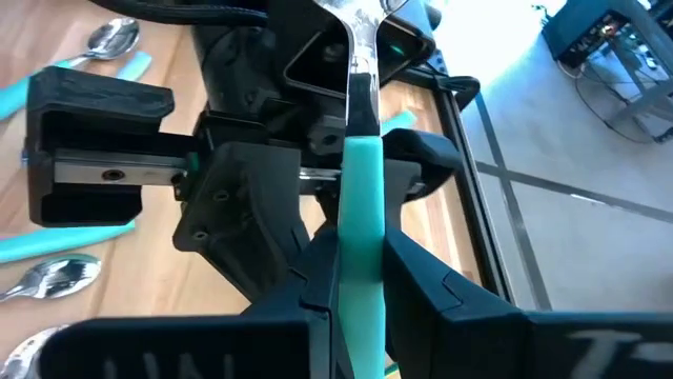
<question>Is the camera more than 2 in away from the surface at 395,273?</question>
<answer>Yes.</answer>
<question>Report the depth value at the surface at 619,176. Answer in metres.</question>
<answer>2.373 m.</answer>
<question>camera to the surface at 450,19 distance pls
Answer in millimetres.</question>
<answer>2773 mm.</answer>
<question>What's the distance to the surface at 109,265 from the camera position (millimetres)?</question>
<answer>254 mm.</answer>
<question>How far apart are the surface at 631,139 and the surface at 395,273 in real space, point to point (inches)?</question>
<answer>141.3 in.</answer>
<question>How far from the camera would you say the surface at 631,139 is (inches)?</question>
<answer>108.0 in.</answer>
